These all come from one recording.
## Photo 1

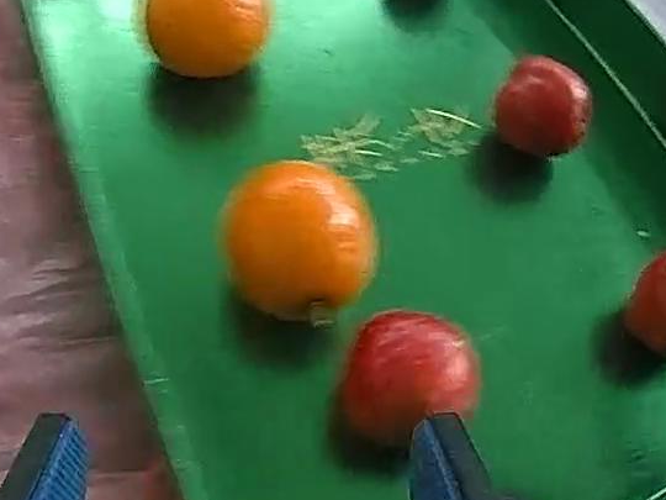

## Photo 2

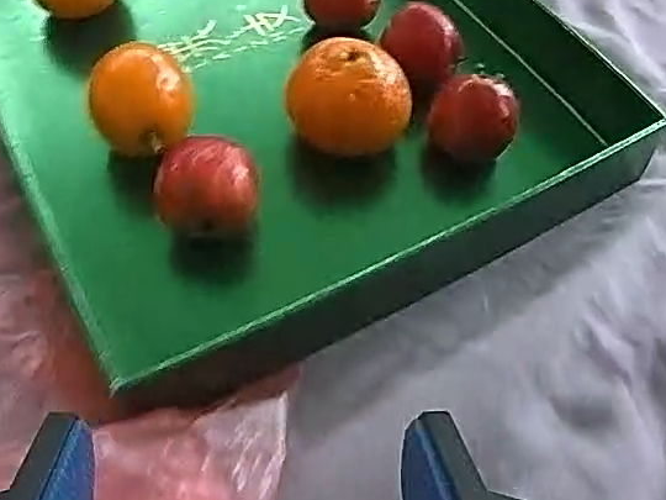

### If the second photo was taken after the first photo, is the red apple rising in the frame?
yes

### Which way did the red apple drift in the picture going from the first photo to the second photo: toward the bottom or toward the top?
toward the top

